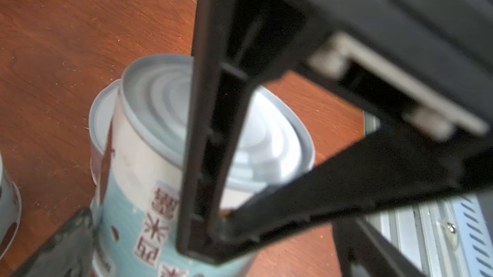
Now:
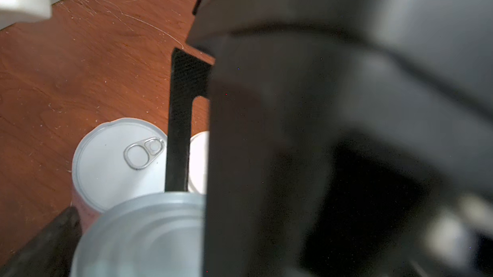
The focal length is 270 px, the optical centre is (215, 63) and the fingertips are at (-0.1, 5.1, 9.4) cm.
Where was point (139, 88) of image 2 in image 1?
[153, 47]
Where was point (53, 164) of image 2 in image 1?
[71, 121]
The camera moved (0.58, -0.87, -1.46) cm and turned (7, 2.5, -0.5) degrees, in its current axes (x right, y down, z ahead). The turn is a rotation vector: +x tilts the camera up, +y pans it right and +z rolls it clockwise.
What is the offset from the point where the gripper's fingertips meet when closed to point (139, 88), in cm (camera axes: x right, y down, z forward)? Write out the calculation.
Same point in image 1: (153, 47)
Lens distortion: small
With the camera's turn undone = (153, 47) rotated by (-7, -2.5, 0.5) degrees = (140, 79)
Shift in y = 79 - 88 = -9 px, too small to triangulate
Depth by eye ≈ 33.8 cm
Right of the camera ≈ -9.5 cm
Down from the camera ≈ 2.9 cm
Offset = (right, down, depth) - fingertips = (-9.5, 2.9, 33.8) - (-0.1, 5.1, 9.4) = (-9.4, -2.2, 24.4) cm
Is that point where the fingertips would close? no
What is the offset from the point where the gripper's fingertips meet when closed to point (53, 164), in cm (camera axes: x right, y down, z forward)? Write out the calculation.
Same point in image 1: (71, 121)
Lens distortion: small
With the camera's turn undone = (71, 121) rotated by (-7, -2.5, 0.5) degrees = (49, 157)
Shift in y = 157 - 164 = -7 px, too small to triangulate
Depth by eye ≈ 24.2 cm
Right of the camera ≈ -14.5 cm
Down from the camera ≈ 8.4 cm
Offset = (right, down, depth) - fingertips = (-14.5, 8.4, 24.2) - (-0.1, 5.1, 9.4) = (-14.4, 3.3, 14.8) cm
Is that point where the fingertips would close? no
